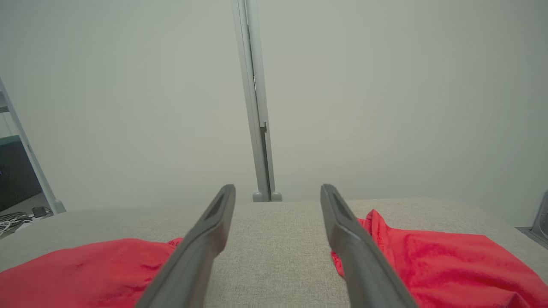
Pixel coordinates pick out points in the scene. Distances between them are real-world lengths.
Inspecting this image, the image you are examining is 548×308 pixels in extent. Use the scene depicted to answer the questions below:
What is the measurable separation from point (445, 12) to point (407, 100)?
243 millimetres

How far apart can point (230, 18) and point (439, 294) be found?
0.77 m

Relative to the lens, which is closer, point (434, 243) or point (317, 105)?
point (434, 243)

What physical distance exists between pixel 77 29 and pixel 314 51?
0.80m

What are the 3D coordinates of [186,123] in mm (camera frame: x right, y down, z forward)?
(-313, -169, 755)

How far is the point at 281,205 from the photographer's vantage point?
0.47m

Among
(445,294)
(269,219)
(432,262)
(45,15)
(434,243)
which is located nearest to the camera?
(445,294)

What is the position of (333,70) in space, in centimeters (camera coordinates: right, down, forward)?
(18.0, -30.4, 64.0)

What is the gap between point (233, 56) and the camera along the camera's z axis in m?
0.66

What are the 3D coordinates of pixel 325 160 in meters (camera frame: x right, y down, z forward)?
(0.181, -0.035, 0.743)

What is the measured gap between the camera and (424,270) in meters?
0.23

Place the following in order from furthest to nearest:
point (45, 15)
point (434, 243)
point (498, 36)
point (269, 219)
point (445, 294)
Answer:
1. point (45, 15)
2. point (498, 36)
3. point (269, 219)
4. point (434, 243)
5. point (445, 294)

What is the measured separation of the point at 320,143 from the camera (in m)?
0.72

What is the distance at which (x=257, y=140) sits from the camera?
752 mm

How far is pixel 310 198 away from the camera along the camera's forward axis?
2.614ft

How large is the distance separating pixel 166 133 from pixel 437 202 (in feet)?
2.76

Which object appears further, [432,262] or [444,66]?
[444,66]

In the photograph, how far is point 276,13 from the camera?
1.990 ft

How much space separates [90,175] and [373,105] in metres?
1.15

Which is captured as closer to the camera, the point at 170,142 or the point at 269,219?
the point at 269,219

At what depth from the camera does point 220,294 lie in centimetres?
24.9

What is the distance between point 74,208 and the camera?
969mm

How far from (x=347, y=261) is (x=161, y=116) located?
0.84 m
